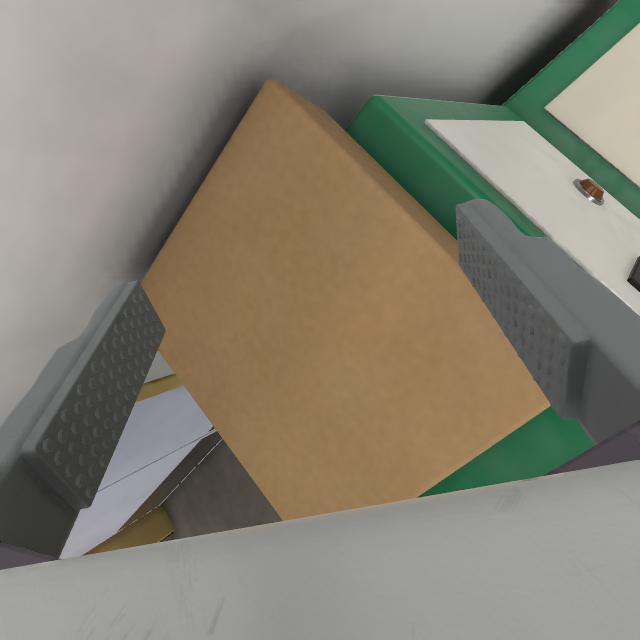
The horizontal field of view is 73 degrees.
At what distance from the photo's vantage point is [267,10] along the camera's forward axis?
212mm

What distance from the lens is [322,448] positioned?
0.23m

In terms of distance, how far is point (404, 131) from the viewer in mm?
245

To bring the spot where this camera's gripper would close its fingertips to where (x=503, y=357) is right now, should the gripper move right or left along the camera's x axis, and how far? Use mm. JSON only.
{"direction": "right", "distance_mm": 83}

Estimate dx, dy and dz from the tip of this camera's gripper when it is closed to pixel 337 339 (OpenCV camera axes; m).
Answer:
(0.016, 0.026, 0.070)

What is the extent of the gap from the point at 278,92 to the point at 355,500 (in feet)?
0.68

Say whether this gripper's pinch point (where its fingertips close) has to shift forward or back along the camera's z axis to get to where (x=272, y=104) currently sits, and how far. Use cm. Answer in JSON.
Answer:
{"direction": "forward", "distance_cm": 6.9}

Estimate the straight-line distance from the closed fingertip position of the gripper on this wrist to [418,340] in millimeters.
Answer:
76

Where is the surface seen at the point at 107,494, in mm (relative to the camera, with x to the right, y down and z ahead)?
(-620, 509, 1263)

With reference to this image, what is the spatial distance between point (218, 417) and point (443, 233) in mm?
165

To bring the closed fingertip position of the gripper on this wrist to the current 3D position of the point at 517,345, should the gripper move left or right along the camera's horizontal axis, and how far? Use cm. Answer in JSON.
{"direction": "right", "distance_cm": 5.5}

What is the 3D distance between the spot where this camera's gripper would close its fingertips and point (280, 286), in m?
0.08

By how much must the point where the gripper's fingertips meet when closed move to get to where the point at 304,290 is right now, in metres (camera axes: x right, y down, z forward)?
(-0.001, 0.001, 0.075)

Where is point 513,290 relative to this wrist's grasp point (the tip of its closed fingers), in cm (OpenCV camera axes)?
(5.1, 0.9, -4.7)

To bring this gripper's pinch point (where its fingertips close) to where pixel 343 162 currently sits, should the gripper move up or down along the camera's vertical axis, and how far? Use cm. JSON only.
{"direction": "up", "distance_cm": 5.7}

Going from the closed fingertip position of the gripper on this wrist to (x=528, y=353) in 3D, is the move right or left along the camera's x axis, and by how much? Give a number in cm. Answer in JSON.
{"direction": "right", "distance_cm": 5.4}

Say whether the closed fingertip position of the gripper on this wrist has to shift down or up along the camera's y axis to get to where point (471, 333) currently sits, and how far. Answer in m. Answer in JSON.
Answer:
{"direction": "down", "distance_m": 0.022}

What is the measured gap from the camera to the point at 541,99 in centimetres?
41.5

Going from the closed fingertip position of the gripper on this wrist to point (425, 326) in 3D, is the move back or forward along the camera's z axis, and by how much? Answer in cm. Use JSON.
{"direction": "forward", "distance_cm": 4.8}

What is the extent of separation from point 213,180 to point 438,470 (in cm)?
18.8
